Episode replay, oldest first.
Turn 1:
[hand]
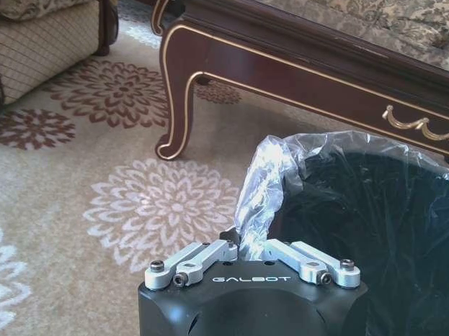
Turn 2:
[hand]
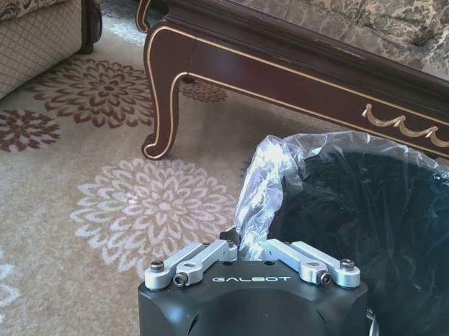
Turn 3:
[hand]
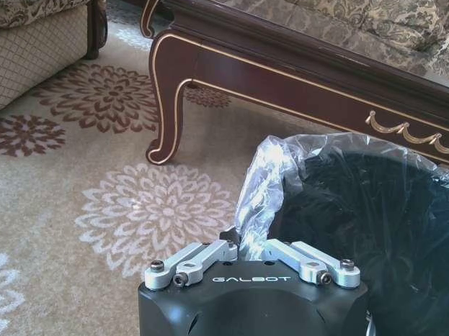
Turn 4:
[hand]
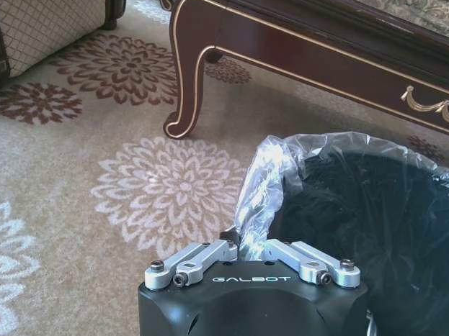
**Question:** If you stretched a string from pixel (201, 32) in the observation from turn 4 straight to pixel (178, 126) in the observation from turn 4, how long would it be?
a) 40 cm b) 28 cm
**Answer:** b

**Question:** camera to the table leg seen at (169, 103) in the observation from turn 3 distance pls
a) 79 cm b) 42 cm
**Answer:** a

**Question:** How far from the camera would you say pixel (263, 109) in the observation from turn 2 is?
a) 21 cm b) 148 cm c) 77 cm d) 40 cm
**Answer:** b

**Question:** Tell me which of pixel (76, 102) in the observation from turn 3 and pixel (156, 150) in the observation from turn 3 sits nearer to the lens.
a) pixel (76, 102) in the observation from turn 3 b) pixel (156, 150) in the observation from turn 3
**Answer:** b

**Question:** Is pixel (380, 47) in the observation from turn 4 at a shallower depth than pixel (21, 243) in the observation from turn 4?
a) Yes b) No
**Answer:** b

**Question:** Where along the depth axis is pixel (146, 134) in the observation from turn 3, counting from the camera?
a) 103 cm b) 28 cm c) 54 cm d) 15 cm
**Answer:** a

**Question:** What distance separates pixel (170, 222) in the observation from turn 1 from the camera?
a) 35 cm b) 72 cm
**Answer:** b

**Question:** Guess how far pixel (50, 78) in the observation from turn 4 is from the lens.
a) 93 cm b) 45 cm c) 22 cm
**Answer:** a

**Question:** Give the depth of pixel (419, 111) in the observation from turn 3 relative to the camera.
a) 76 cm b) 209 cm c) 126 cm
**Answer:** a

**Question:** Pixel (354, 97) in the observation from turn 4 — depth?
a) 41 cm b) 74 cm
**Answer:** b

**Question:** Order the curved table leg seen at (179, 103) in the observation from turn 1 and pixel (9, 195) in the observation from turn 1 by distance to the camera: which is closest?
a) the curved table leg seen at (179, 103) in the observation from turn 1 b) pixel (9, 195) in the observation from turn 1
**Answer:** b

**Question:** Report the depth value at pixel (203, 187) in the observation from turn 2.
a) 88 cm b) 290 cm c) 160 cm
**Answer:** a

